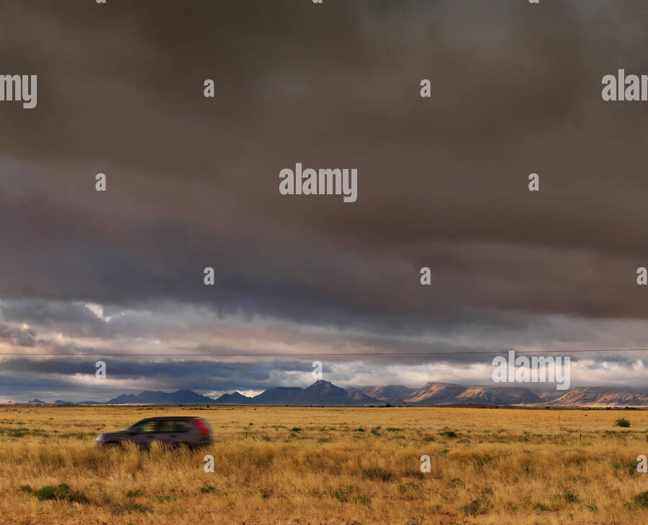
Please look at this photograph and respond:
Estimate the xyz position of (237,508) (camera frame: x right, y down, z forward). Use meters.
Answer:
(-1.93, 5.49, 15.37)

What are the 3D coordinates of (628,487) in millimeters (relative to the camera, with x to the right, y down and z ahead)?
(8476, 6234, 19189)

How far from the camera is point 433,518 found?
15.3m

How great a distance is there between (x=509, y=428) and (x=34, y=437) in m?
42.6

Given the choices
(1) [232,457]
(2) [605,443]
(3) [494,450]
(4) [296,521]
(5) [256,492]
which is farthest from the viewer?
(2) [605,443]

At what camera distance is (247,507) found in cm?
1549

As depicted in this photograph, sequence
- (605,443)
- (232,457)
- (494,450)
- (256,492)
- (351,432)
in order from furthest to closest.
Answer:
(351,432) → (605,443) → (494,450) → (232,457) → (256,492)

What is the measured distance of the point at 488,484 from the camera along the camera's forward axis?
19.9 metres

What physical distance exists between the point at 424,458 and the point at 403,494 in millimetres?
5653

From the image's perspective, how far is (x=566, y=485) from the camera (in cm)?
1973

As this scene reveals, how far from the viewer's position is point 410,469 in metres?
22.6

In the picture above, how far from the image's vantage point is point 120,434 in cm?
2461

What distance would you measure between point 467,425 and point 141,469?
54.8 metres

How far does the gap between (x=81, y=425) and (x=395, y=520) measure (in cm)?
5569

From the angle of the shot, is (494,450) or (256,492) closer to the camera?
(256,492)

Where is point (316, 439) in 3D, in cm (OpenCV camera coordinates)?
(-46, 1050, 4066)

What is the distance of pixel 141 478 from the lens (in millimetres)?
19485

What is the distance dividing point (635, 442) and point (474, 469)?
2231 centimetres

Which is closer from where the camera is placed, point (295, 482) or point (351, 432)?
point (295, 482)

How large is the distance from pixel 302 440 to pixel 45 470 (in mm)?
19808

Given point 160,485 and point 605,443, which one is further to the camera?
point 605,443

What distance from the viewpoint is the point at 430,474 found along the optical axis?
22.0 metres

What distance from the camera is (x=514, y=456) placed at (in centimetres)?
2626
